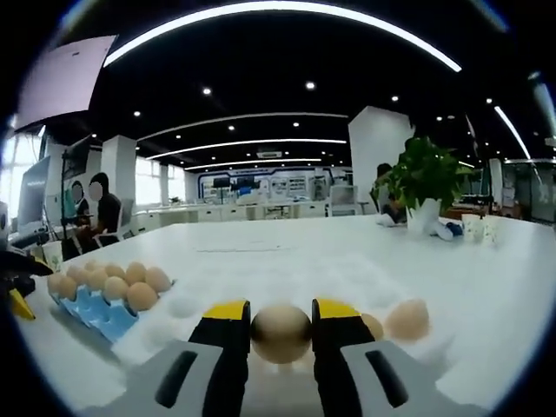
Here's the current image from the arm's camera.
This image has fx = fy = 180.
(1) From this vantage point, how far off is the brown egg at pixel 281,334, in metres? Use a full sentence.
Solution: The camera sees the brown egg at pixel 281,334 at a depth of 0.086 m.
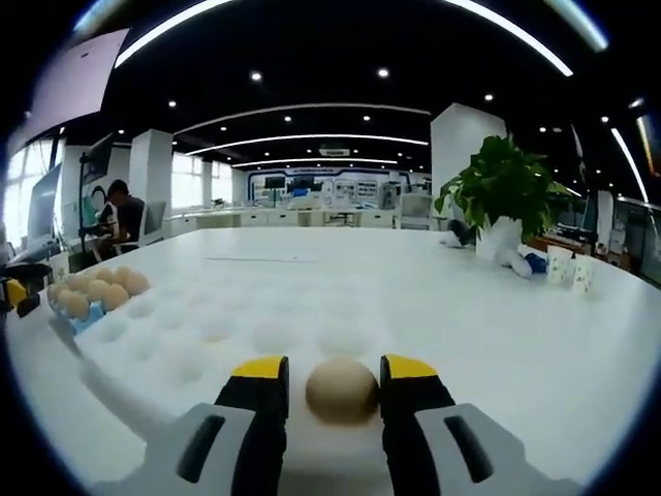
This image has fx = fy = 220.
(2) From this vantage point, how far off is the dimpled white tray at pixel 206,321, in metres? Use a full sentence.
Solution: The camera sees the dimpled white tray at pixel 206,321 at a depth of 0.168 m.
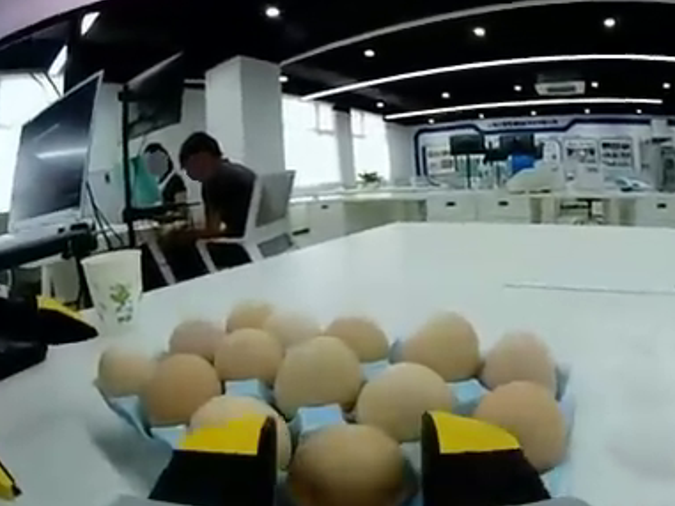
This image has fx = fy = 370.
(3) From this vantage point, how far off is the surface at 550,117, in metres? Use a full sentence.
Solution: The camera sees the surface at 550,117 at a depth of 5.122 m.
